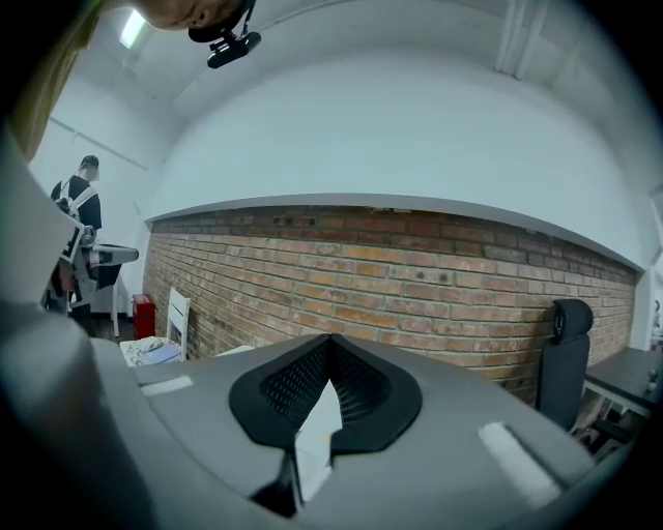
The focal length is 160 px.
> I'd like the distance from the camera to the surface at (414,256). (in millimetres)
It's 520 millimetres away.
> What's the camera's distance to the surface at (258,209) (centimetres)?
Its depth is about 74.2 centimetres.
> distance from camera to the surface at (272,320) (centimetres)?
Close to 62.3 centimetres.
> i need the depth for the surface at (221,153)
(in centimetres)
Close to 73.9 centimetres.
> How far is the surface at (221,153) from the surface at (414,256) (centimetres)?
approx 122.7 centimetres
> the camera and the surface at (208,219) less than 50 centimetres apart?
No.
